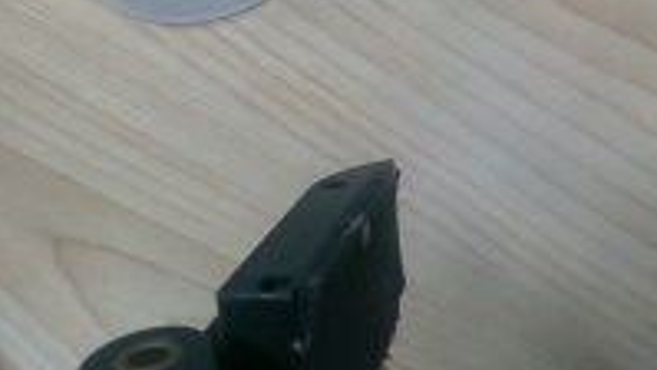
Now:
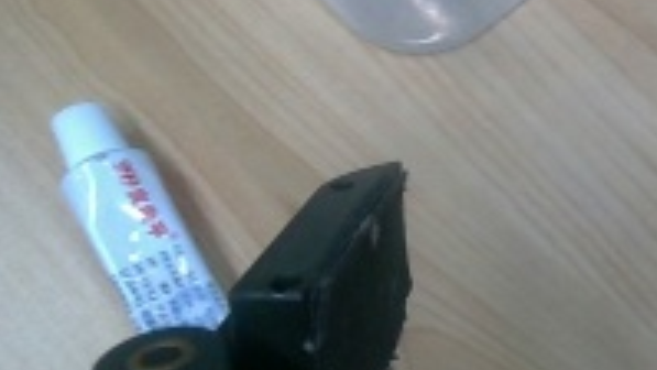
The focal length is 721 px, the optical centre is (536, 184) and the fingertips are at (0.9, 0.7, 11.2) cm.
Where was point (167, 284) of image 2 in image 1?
out of view
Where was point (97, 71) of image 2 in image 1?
out of view
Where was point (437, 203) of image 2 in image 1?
[257, 193]
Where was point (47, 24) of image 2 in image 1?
out of view
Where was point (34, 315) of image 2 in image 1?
out of view
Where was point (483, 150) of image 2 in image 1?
[306, 117]
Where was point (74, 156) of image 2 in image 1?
out of view
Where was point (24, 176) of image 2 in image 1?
out of view
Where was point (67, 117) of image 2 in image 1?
out of view
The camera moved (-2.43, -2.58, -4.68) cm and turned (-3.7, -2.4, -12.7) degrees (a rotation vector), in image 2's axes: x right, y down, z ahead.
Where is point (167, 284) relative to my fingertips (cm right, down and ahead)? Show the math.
Same point in image 1: out of view, so can't triangulate
Depth by eye: about 16.9 cm
Right of the camera = (x - centre x) * depth / focal length = (167 - 536) * 16.9 / 721 = -8.6 cm
Down from the camera = (y - centre y) * depth / focal length = (284 - 184) * 16.9 / 721 = 2.3 cm
Offset = (right, down, depth) - fingertips = (-8.6, 2.3, 16.9) - (0.9, 0.7, 11.2) = (-9.5, 1.6, 5.7) cm
If I closed now, would that point be between the fingertips? no
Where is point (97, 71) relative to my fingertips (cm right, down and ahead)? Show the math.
Same point in image 1: out of view, so can't triangulate
Depth by eye: about 20.4 cm
Right of the camera: about -12.6 cm
Down from the camera: about -3.2 cm
Offset = (right, down, depth) - fingertips = (-12.6, -3.2, 20.4) - (0.9, 0.7, 11.2) = (-13.5, -3.9, 9.2) cm
If I closed now, would that point be between the fingertips? no
